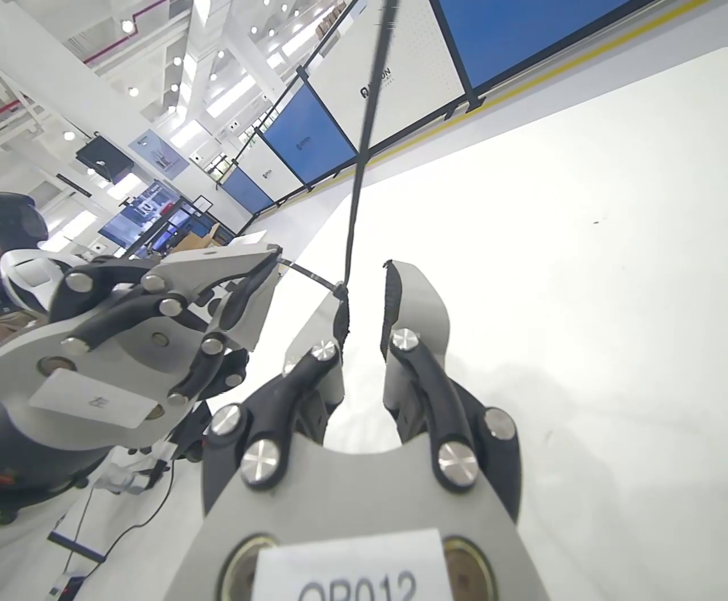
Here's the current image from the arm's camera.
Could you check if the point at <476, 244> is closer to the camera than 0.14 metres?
no
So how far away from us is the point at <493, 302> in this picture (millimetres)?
234 millimetres
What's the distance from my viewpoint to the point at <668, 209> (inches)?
7.5 inches
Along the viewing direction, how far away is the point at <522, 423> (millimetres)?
168 millimetres
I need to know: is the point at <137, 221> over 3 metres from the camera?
yes
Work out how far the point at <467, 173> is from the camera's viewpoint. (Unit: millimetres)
391 millimetres
